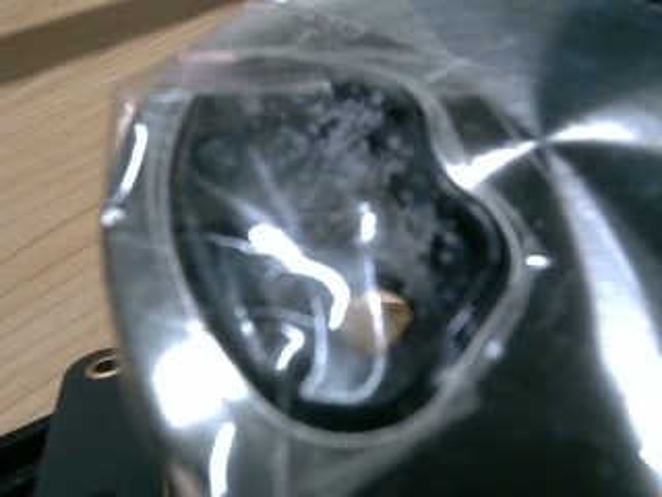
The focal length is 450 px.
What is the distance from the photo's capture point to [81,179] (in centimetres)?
19.8

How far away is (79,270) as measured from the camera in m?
0.171

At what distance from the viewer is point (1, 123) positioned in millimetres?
219

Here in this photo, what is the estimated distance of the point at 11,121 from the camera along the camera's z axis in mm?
220

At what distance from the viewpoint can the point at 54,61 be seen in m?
0.249

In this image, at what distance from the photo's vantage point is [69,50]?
0.256 metres

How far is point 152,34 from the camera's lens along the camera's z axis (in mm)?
266

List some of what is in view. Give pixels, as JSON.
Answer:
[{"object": "lid", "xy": [642, 257]}]
